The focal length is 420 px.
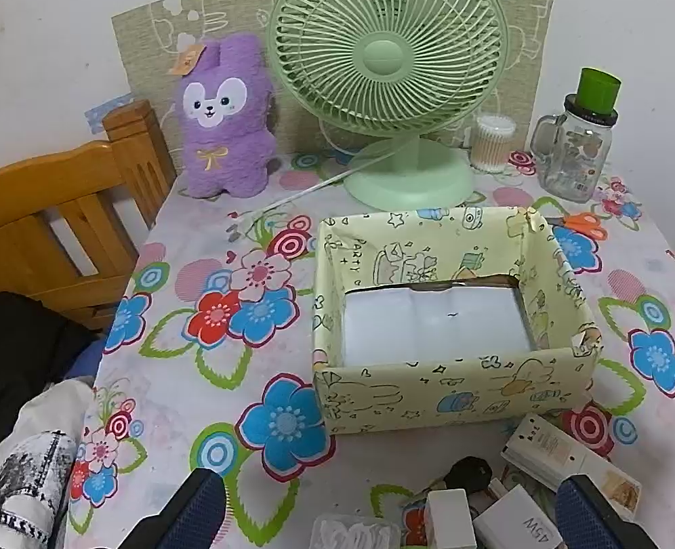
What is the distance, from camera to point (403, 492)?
27.6 cm

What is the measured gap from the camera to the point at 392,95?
359 mm

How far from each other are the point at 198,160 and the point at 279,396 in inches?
13.48

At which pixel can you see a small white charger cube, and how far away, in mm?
(451, 526), 218 mm

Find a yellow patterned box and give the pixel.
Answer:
[453, 398]

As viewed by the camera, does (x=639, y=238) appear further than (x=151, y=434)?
Yes

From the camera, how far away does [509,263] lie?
375 millimetres

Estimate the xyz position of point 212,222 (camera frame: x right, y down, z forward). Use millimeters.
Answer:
(-164, -72, 529)

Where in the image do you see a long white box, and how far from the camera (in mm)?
(571,465), 247 mm

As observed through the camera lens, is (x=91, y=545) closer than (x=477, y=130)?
Yes

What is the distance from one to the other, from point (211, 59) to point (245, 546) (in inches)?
21.38

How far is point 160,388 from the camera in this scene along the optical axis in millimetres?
362

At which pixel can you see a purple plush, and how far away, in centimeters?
(226, 120), 49.3 centimeters

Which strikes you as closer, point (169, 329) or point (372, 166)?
point (169, 329)

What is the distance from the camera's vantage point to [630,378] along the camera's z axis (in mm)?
316

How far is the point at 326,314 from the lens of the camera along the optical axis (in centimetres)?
28.2

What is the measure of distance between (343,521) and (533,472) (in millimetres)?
146

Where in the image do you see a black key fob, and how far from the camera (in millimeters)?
(469, 472), 276 millimeters

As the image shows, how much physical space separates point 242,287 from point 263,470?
20.3cm

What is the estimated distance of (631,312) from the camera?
37.0cm

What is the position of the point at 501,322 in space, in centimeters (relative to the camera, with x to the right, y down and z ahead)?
(15.3, 4.3, 36.7)

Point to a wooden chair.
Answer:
(32, 221)

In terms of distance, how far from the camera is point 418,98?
360mm
